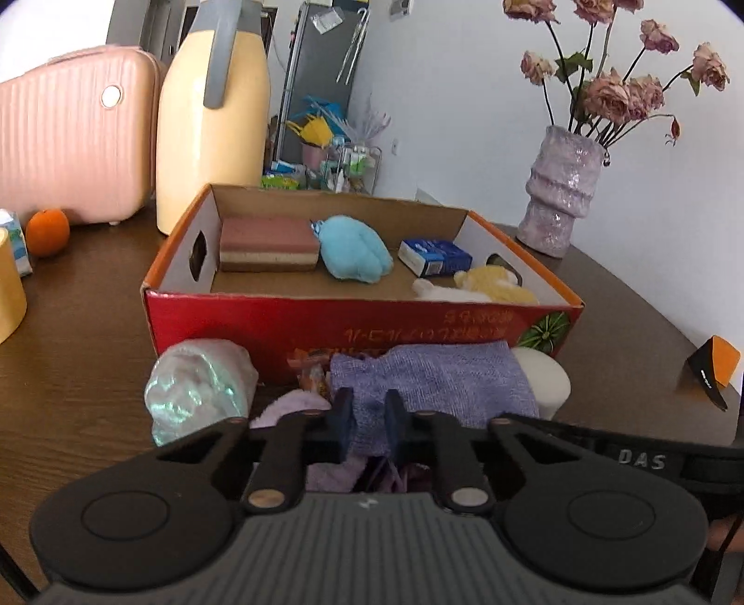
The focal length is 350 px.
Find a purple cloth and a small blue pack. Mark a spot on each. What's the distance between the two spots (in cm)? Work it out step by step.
Purple cloth: pixel (433, 377), depth ≈ 17.1 cm
Small blue pack: pixel (435, 256), depth ≈ 38.6 cm
Difference in the image plane ≈ 10.4 cm
Depth difference = 38.6 - 17.1 = 21.5 cm
Straight-line distance = sqrt(difference in the image plane^2 + depth difference^2) = sqrt(10.4^2 + 21.5^2) = 23.9 cm
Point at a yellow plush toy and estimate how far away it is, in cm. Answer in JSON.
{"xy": [493, 286], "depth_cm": 28.6}
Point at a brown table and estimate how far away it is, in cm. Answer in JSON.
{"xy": [93, 373], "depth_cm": 18.5}
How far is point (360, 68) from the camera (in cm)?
234.6
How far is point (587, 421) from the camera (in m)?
0.243
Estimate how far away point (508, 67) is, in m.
0.911
